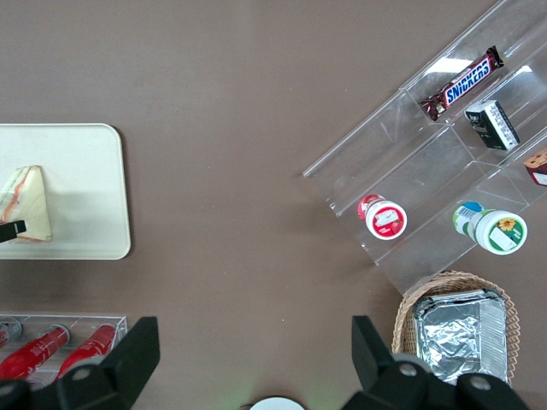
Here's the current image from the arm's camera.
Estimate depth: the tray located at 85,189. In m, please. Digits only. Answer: 0.632
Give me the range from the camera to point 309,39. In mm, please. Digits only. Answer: 567
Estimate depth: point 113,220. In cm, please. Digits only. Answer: 64.3
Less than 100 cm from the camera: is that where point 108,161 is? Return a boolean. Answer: true
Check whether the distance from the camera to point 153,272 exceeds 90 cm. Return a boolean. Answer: false
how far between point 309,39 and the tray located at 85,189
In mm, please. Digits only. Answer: 482
